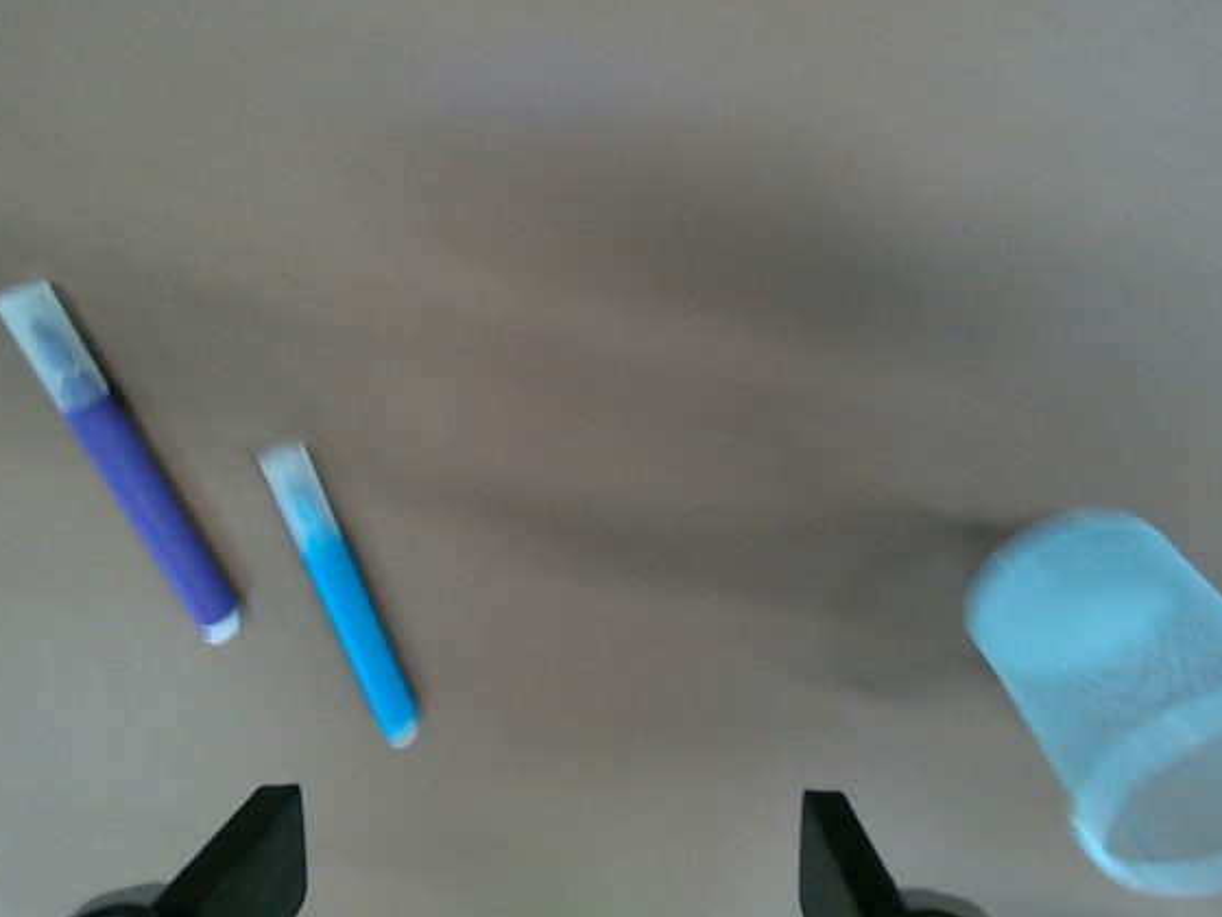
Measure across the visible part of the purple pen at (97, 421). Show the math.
Actual size ~ 13.4 cm
Endpoints: (17, 287), (228, 639)
Size in the image = sqrt((228 - 17)**2 + (639 - 287)**2) = 410 px
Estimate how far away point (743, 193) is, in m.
0.24
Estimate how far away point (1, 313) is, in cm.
24.4
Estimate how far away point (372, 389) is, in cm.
27.2
